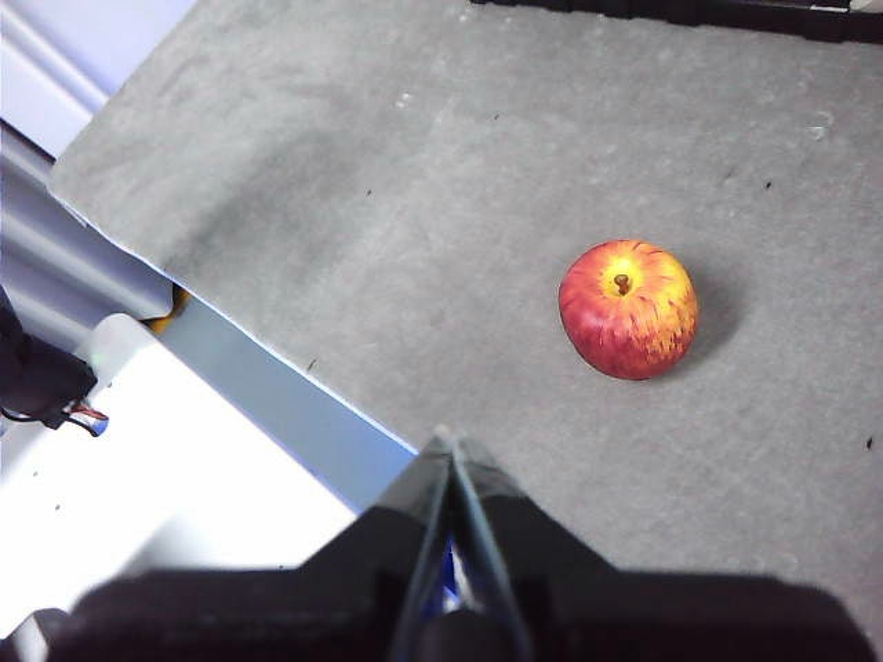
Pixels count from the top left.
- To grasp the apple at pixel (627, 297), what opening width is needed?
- Roughly 6.8cm.
